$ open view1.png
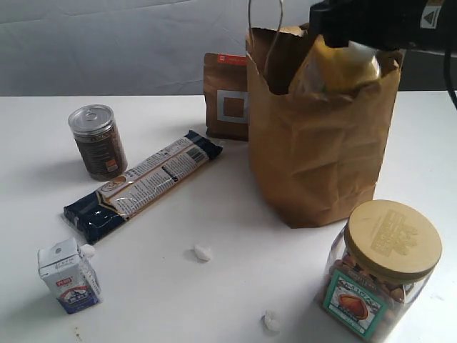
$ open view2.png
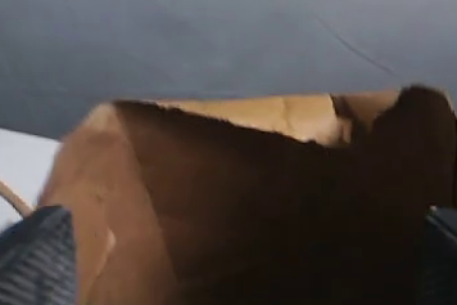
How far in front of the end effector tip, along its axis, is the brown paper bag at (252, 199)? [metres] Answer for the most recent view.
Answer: Something like 0.169m.
